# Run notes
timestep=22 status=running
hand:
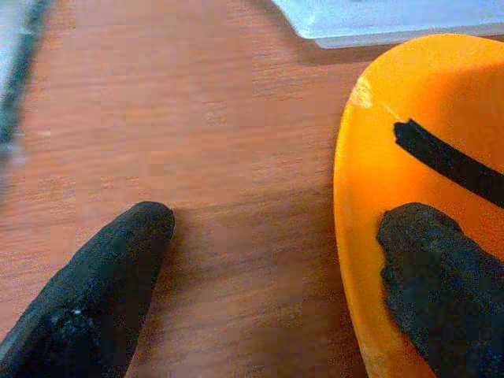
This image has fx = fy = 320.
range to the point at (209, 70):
0.157 m
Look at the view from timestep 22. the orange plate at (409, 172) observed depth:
0.115 m
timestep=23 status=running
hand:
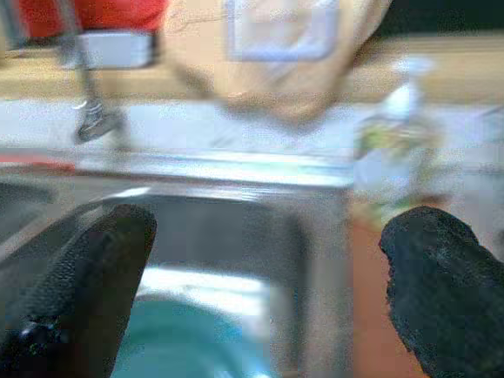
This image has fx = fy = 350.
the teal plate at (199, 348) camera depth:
0.379 m
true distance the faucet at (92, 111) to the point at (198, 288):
0.313 m
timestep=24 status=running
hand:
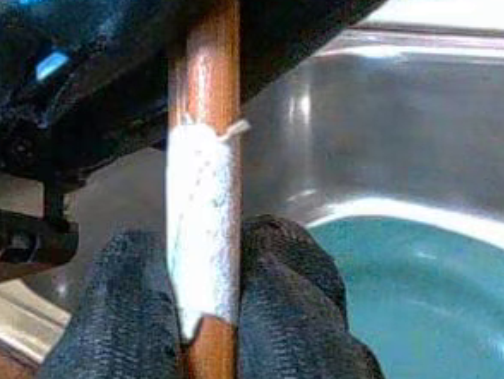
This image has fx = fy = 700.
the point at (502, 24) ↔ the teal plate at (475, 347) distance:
0.270 m
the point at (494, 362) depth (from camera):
0.405 m
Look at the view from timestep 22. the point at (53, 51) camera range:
0.167 m
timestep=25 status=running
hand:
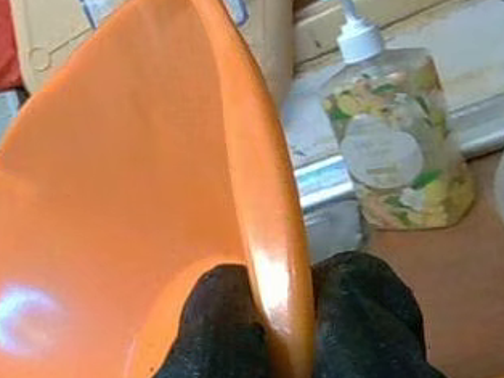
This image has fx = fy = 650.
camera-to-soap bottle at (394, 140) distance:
0.452 m
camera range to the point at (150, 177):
0.190 m
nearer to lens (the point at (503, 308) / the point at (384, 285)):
the point at (384, 285)
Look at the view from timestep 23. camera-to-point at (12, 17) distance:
0.619 m
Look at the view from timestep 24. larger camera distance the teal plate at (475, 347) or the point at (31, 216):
the teal plate at (475, 347)
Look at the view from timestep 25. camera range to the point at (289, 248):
0.081 m
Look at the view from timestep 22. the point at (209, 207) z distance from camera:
0.113 m
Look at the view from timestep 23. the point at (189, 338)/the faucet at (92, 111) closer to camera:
the point at (189, 338)
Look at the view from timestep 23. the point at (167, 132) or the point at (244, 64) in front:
the point at (244, 64)
